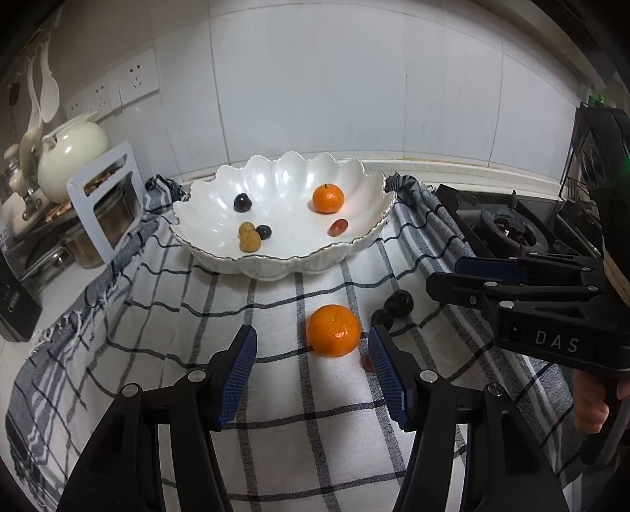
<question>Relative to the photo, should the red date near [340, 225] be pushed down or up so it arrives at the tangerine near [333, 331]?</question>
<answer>down</answer>
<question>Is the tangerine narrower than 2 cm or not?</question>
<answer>No</answer>
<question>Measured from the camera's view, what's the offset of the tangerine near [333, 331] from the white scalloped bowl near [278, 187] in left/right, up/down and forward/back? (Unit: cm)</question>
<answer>right 7.3; down 18.5; back 20.9</answer>
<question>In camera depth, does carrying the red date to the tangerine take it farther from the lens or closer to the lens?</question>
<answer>closer</answer>
